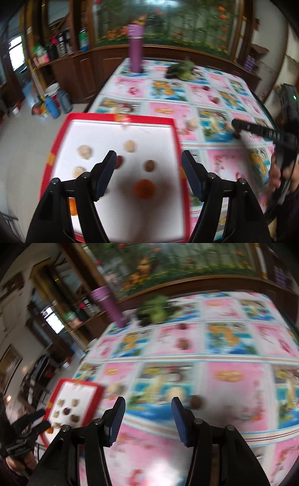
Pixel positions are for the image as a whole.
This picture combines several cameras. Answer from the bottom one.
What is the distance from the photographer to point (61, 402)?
0.312m

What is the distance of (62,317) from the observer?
4.983 ft

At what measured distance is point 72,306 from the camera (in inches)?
60.39

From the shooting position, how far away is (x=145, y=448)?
0.151m

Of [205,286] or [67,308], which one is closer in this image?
[205,286]

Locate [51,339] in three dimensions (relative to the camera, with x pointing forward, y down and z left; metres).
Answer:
(2.500, -0.904, 2.939)

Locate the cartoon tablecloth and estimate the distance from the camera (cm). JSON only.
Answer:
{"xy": [233, 402], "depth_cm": 13.6}

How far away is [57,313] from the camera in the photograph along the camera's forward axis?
145.1cm

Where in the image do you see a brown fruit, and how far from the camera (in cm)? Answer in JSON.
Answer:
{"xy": [196, 402], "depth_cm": 16.6}

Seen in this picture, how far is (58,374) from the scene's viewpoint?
2.764 meters

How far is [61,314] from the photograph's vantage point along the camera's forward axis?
57.65 inches

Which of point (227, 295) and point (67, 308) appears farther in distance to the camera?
point (67, 308)

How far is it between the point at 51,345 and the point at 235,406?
447.9cm

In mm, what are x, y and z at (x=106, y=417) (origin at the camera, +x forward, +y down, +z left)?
(80, 38, 32)

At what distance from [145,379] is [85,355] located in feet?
7.870

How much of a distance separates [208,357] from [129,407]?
184 millimetres

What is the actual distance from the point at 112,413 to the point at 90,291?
165.5cm

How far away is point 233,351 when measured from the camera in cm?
18.5

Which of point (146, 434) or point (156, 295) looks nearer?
point (146, 434)
